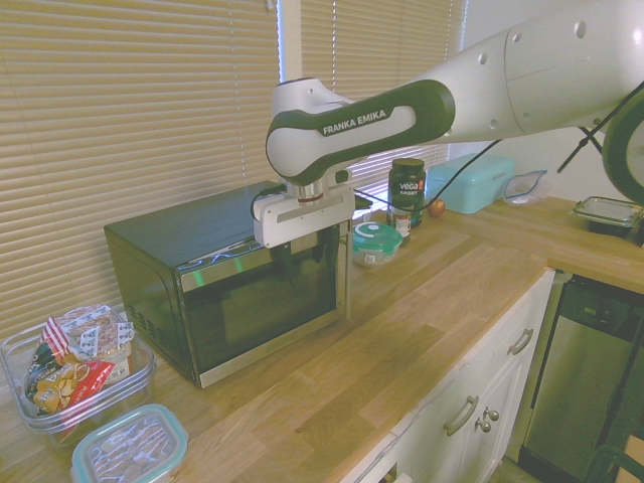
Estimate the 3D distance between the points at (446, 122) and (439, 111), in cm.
1.4
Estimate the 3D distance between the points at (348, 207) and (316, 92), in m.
0.230
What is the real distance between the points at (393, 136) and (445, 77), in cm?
7.5
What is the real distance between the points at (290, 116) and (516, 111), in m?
0.256
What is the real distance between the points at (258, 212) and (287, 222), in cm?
5.3
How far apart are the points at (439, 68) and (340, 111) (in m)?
0.113
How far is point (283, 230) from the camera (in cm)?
67.4
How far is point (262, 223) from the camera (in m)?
0.648
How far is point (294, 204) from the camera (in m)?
0.671
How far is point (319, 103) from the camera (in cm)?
58.8
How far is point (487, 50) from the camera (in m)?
0.392
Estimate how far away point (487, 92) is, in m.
0.392
